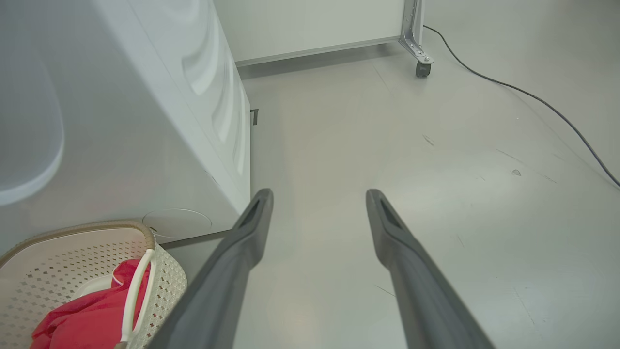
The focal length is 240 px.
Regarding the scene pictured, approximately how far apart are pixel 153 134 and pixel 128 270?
0.273 m

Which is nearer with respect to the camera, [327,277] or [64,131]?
[64,131]

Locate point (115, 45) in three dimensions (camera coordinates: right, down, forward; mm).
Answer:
(-162, -107, 192)

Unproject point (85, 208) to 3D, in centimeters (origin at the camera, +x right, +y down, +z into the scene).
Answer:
(-32.2, 5.0, 33.2)

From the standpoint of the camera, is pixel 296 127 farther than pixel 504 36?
No

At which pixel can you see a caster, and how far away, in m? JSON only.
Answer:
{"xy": [422, 69], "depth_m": 0.755}

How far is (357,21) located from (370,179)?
21.79 inches

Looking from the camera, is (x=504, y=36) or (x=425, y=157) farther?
(x=504, y=36)

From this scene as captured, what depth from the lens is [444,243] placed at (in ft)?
1.383

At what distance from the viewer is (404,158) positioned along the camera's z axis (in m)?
0.563

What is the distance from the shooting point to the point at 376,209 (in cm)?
9.4

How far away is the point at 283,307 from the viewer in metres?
0.381

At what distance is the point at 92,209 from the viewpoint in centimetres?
33.7

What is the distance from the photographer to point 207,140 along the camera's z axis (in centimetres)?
34.1

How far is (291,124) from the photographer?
68.4 cm

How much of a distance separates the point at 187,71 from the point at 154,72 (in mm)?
89

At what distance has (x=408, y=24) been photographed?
0.790 meters

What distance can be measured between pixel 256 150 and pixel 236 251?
579 mm
